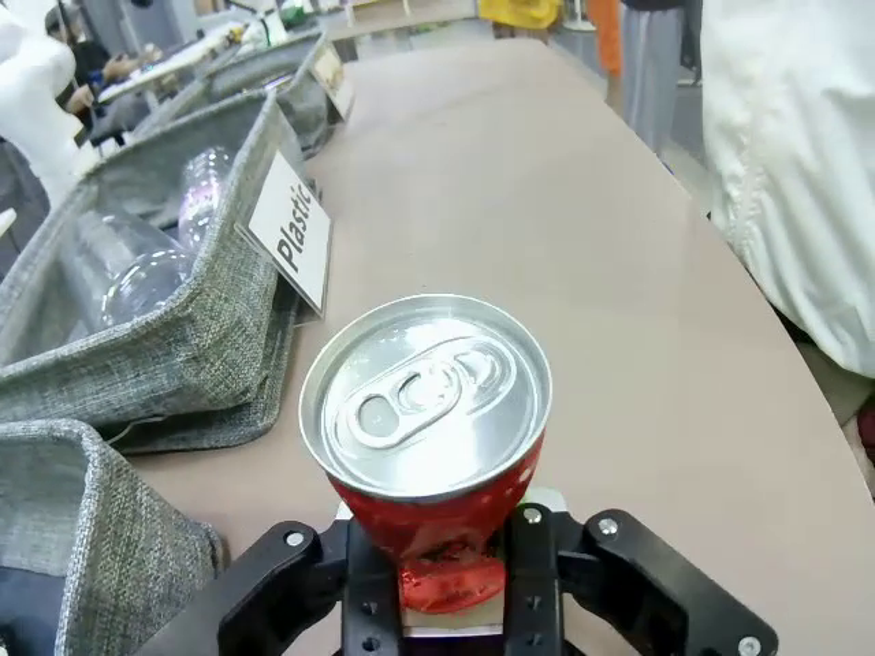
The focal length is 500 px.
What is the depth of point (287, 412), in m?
0.266
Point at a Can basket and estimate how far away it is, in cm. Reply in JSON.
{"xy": [101, 561], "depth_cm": 12.0}
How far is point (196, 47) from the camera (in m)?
2.041
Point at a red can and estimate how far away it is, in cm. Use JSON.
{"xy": [427, 397], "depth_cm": 11.3}
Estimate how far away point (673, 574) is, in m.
0.090
